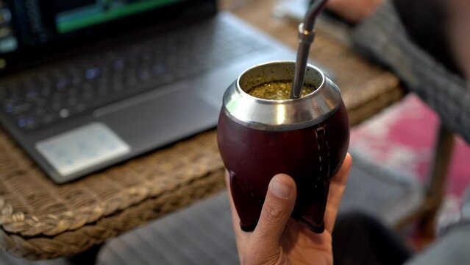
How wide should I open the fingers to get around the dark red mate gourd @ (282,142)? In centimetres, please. 8.4cm.
